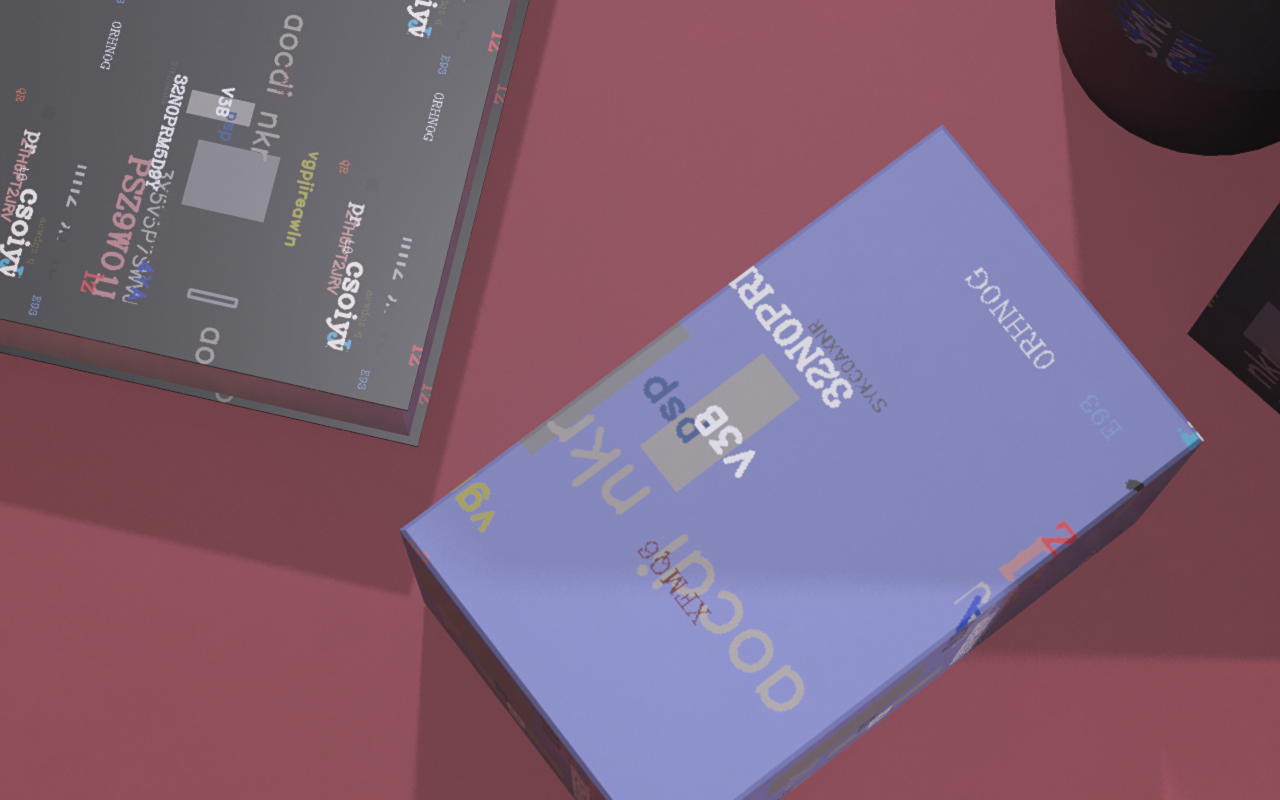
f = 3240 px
**Question:** Need depth of the box at (801, 497) from the camera.
**Answer:** Roughly 53.7 cm.

**Question:** i need the depth for the surface at (65, 349)
**Answer:** Roughly 60.8 cm.

**Question:** Depth of the surface at (90, 522) from the viewer?
**Answer:** Roughly 61.0 cm.

**Question:** Find out if the surface at (647, 47) is farther than 30 cm from the camera
Answer yes or no.
**Answer:** Yes.

